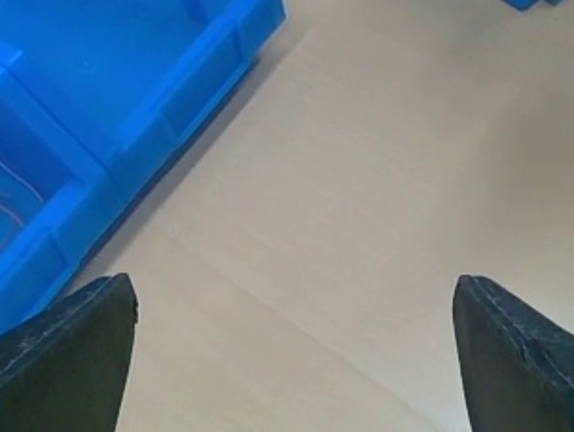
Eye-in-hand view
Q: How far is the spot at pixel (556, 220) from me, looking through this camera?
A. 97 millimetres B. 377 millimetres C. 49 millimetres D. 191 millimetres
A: B.
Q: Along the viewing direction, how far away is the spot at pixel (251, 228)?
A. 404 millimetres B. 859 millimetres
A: A.
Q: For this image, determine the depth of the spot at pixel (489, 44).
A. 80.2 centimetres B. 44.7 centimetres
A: B.
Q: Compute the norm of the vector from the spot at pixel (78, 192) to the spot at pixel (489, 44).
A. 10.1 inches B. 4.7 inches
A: A.
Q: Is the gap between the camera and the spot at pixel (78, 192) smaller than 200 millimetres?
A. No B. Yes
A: A.
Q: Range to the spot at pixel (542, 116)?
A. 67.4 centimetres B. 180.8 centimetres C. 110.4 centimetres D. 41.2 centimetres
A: D.
